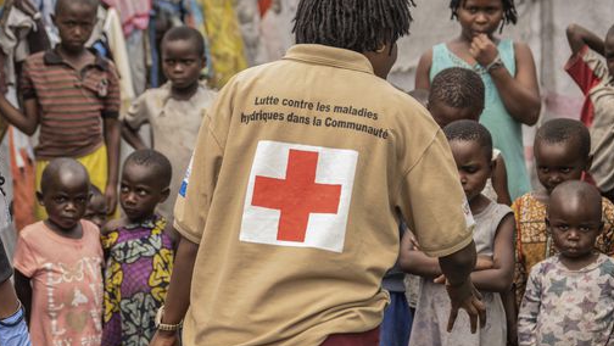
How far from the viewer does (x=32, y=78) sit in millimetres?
5949

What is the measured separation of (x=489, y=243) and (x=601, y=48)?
7.35 ft

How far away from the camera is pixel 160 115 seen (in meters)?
6.07

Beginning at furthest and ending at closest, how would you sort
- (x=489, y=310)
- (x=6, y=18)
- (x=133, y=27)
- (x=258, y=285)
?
(x=133, y=27)
(x=6, y=18)
(x=489, y=310)
(x=258, y=285)

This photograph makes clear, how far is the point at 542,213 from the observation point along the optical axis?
4692 millimetres

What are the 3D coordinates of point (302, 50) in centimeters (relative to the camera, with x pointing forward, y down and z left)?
(285, -32, 1)

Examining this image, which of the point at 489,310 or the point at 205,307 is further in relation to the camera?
the point at 489,310

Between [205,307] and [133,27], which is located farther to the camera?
[133,27]

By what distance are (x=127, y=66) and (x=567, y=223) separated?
5.07 metres

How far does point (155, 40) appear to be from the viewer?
9.62m

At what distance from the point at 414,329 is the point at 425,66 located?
4.92 feet

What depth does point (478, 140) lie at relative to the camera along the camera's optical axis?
14.2ft

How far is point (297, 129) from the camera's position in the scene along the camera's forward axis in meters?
2.74

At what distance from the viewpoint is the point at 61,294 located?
15.7ft

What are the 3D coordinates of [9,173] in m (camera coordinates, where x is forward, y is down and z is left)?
(6.34, 0.00, 1.71)

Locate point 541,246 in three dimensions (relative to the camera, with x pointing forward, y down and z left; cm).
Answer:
(466, 31, -99)

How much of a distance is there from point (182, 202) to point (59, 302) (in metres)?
2.03

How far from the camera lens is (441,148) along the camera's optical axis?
2.82 m

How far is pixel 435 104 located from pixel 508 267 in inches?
35.5

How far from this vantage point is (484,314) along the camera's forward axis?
3.26 m

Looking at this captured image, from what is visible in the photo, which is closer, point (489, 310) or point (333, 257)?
point (333, 257)

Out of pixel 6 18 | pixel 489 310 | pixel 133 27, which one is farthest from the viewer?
pixel 133 27

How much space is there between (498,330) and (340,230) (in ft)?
6.10
